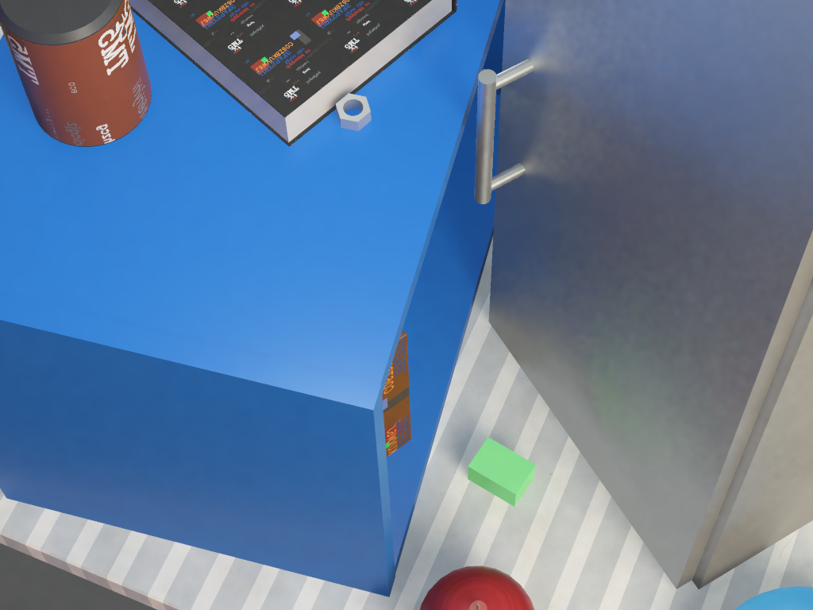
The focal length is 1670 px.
**Question:** For this image, is the camera closer to the block at x=501, y=472 or not, when compared with the nut at x=351, y=104? True or false?
**Answer:** false

**Question:** For this image, is the camera closer to the spot at x=380, y=585 or not, when compared with the spot at x=472, y=133? True or false?
**Answer:** true

**Question:** For this image, is the camera closer to the spot at x=387, y=388 or not, when compared with the spot at x=297, y=109? True or false?
**Answer:** false

